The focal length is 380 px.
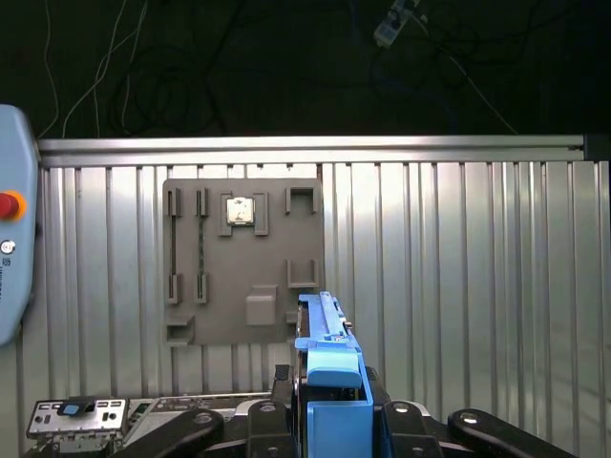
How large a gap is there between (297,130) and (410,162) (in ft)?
2.895

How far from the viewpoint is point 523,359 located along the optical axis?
0.529 meters

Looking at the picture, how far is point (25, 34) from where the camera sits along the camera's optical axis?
51.21 inches

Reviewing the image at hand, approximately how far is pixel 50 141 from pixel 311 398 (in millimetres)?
527

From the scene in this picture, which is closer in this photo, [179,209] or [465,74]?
[179,209]

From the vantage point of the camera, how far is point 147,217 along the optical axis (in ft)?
1.635

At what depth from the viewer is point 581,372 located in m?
0.535

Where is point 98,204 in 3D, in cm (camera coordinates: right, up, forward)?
(-27.2, 3.9, 49.4)

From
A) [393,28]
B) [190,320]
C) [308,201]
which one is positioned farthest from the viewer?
[393,28]

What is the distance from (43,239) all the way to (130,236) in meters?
0.112

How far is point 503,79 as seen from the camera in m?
1.378

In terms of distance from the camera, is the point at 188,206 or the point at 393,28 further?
the point at 393,28

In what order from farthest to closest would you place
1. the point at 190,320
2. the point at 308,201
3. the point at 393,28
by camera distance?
the point at 393,28 → the point at 308,201 → the point at 190,320

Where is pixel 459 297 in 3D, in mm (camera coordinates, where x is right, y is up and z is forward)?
(215, -88, 524)

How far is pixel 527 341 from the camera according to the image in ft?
1.738

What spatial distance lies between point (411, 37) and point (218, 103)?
0.737 m

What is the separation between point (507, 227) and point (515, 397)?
241mm

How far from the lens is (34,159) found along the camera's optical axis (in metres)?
0.462

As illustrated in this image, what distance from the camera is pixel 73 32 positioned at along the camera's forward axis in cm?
130.9

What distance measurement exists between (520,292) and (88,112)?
1416 mm

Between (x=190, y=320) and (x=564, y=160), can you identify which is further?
(x=564, y=160)

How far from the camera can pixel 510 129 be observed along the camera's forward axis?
1386mm

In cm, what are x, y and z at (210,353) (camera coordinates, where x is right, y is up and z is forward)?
(-12.6, -15.9, 50.1)
